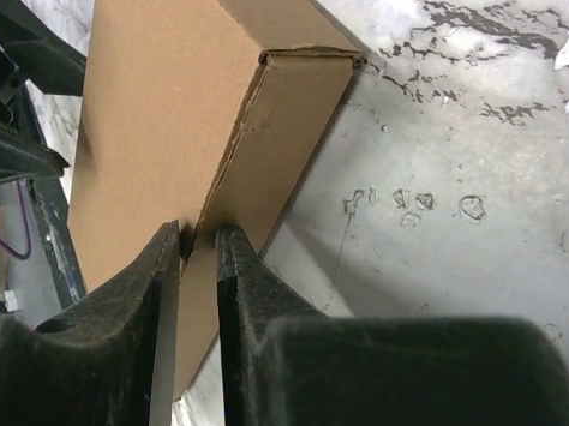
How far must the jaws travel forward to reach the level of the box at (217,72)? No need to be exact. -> 2 cm
